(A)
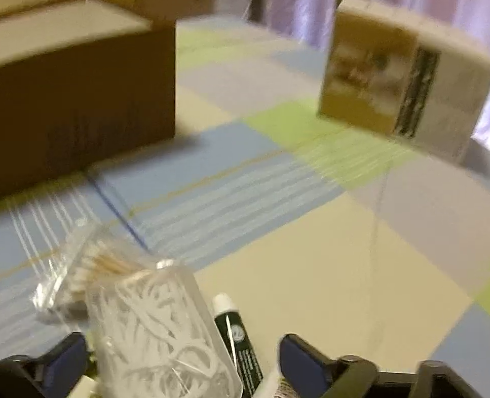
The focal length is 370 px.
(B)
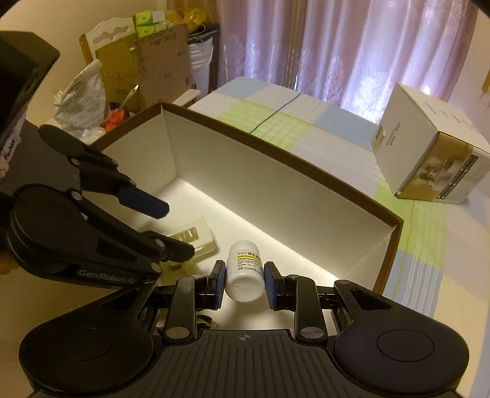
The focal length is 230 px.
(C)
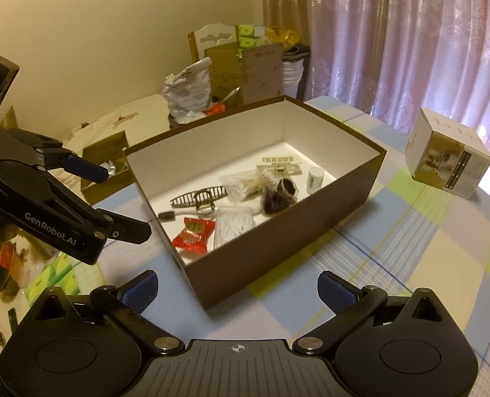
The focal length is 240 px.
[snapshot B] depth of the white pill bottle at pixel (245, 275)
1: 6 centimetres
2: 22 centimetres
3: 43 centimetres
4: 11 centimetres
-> 4: 11 centimetres
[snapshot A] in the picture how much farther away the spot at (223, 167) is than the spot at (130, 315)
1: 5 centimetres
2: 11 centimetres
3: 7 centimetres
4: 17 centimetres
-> 4: 17 centimetres
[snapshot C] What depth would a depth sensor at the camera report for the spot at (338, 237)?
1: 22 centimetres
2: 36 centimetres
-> 2: 36 centimetres
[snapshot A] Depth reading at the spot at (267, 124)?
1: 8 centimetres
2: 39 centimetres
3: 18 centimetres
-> 2: 39 centimetres
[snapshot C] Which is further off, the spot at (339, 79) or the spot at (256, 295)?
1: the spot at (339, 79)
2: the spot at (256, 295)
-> 1: the spot at (339, 79)
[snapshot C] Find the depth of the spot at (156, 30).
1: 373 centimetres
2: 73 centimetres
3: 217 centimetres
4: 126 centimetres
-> 4: 126 centimetres
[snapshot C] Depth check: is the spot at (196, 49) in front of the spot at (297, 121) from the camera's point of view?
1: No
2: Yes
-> 1: No
